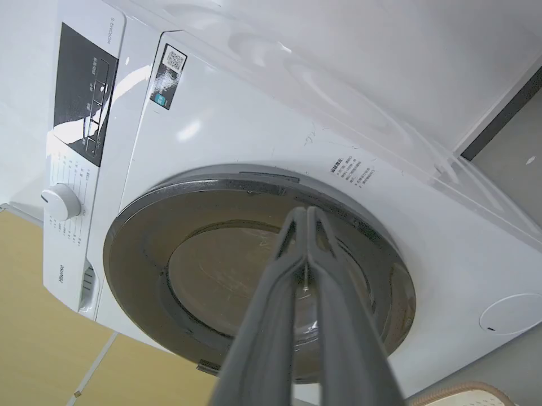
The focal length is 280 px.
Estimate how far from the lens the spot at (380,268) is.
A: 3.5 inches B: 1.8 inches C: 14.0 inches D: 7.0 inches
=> C
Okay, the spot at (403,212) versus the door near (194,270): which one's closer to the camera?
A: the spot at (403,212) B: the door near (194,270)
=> A
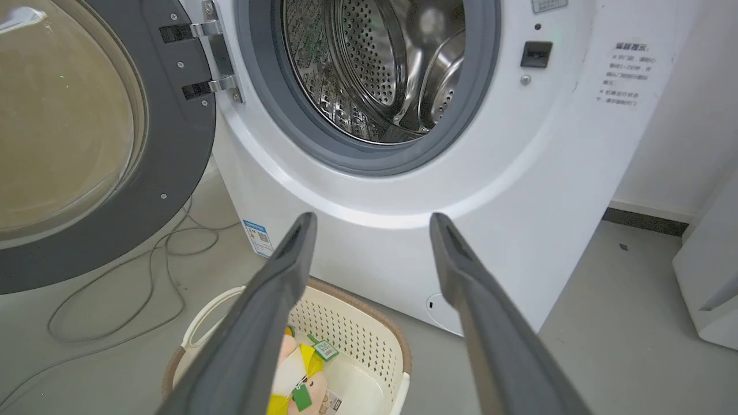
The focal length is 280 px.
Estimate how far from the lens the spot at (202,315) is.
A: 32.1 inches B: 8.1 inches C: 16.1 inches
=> C
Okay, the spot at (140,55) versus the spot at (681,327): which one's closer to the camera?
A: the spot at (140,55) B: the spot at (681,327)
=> A
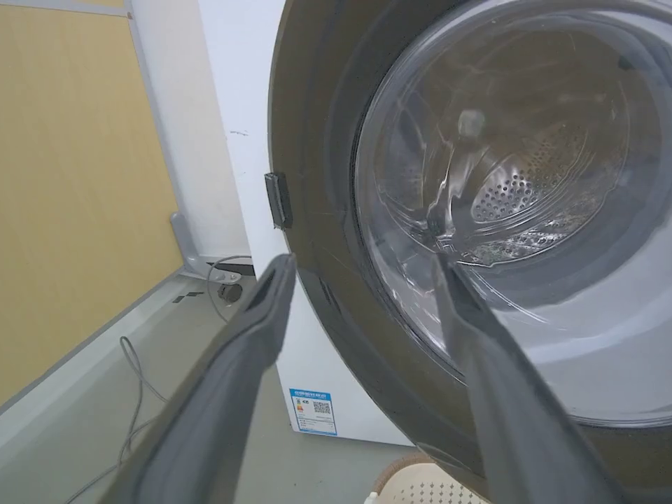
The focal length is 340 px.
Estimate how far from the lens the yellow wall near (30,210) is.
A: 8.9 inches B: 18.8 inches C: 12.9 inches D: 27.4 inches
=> D
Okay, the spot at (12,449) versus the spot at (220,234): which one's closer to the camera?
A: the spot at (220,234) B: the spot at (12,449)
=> B
